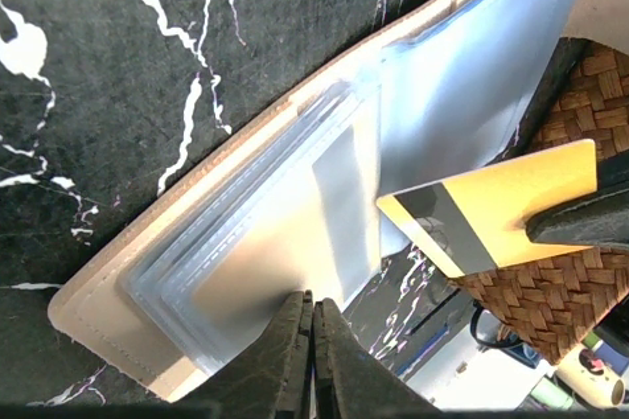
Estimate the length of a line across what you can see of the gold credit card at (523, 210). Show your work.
Real span ≈ 5.3 cm
Opposite edges: (412, 240), (595, 191)
Span in the image = √((595 - 412)² + (240 - 191)²) = 189 px
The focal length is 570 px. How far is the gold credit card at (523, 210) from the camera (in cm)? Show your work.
Distance from the camera = focal length · real span / span in the image = 570 · 5.3 / 189 = 16.0 cm
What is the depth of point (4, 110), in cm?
6.9
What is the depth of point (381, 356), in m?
0.359
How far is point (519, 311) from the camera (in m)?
0.315
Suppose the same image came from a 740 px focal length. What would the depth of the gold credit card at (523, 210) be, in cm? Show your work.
Distance from the camera = focal length · real span / span in the image = 740 · 5.3 / 189 = 20.8 cm
